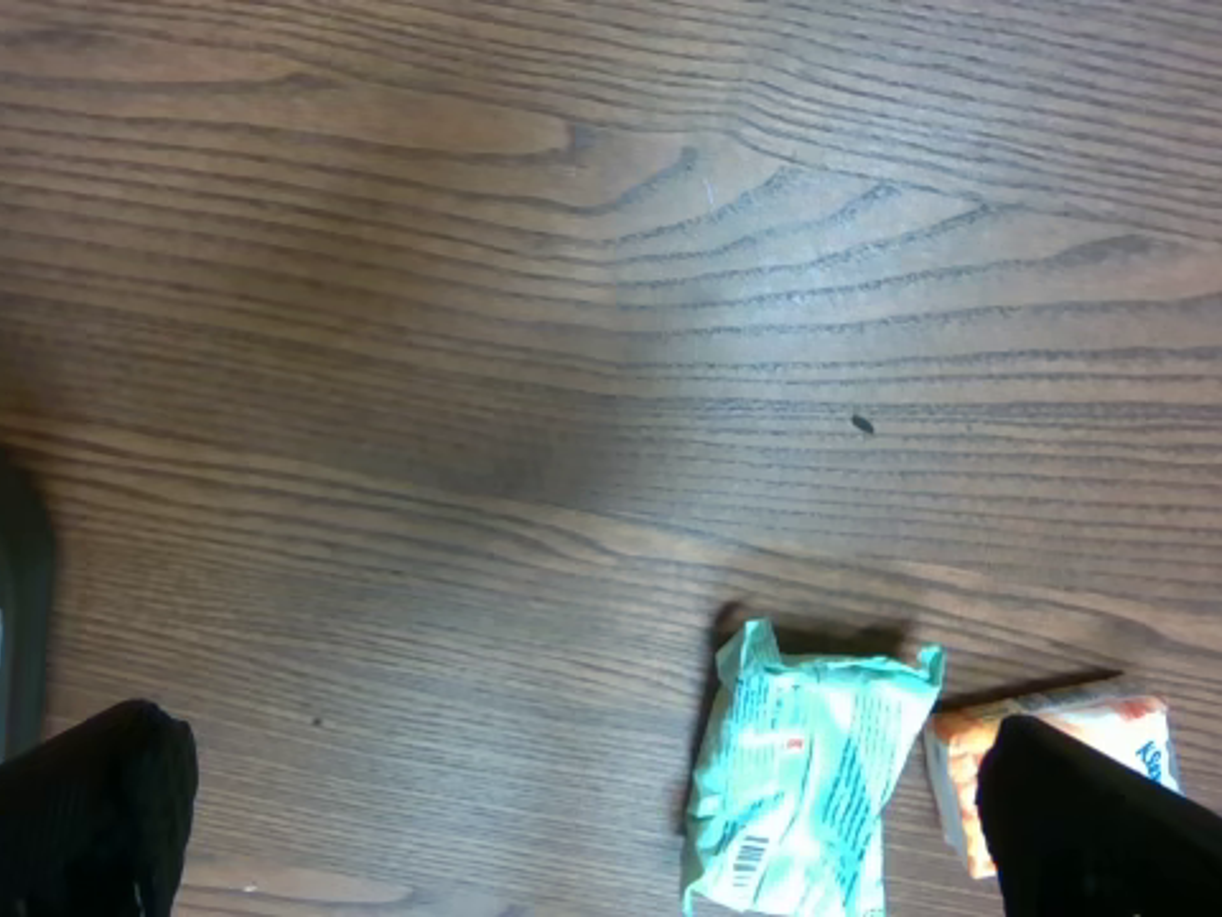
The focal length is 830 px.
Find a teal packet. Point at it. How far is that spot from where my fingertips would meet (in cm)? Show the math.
Where the fingertips would meet: at (570, 754), depth ≈ 9.5 cm
Teal packet: at (815, 714), depth ≈ 26.8 cm
Ahead = object depth − fingertip depth = 26.8 − 9.5 = 17.3 cm
Right of the fingertips ≈ 7.8 cm
Down from the fingertips ≈ 4.8 cm
Straight-line distance = √(ahead² + right² + down²) = √(17.3² + 7.8² + 4.8²) = 19.6 cm
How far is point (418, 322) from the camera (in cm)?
26.7
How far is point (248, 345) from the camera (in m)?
0.269
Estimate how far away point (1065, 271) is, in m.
0.261
